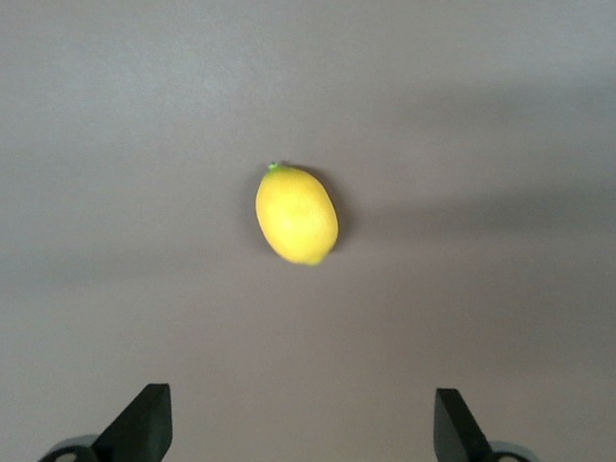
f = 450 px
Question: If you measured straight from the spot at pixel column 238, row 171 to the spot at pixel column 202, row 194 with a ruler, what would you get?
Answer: 3.9 cm

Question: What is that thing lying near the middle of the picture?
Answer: It is a lemon.

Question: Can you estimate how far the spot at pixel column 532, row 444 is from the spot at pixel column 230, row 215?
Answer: 38.3 cm

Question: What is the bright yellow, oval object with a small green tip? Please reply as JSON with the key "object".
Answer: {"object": "lemon"}

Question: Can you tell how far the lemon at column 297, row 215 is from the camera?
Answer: 34.5 cm

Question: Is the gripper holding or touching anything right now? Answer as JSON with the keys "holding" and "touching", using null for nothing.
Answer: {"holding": null, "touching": null}

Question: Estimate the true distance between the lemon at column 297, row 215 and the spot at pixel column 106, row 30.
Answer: 21.4 cm

